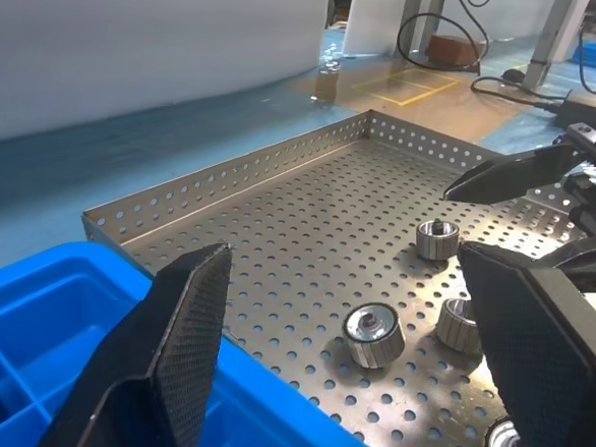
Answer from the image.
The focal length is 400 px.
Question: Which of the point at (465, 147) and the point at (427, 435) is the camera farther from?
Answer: the point at (465, 147)

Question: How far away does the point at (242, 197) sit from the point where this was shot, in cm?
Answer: about 38.8 cm

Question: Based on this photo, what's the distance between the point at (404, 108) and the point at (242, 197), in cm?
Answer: about 39.7 cm

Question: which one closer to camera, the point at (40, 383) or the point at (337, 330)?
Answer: the point at (40, 383)

